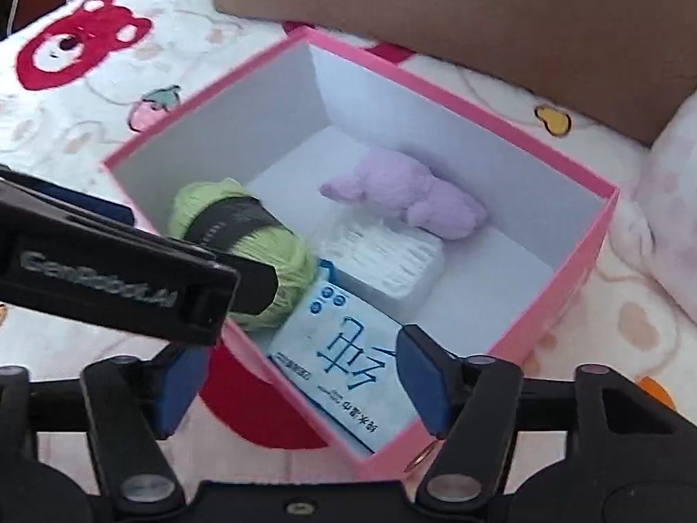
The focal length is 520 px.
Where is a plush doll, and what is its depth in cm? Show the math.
Pixel: (395, 183)
Opposite edges: (353, 171), (486, 219)
Size in pixels = √((486 − 353)² + (219 − 171)²) = 141 px
Actual size ≈ 10.4 cm
Distance from the camera = focal length × actual size / size in pixels = 520 × 10.4 / 141 = 38.4 cm
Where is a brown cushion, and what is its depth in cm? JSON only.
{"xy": [597, 1], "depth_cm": 33.6}
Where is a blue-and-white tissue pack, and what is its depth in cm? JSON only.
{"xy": [333, 347], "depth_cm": 32.5}
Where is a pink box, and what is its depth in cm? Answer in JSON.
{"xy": [295, 117], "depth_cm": 46.8}
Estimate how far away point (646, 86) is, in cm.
34.4
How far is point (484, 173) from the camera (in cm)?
34.9
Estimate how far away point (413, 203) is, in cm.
36.1
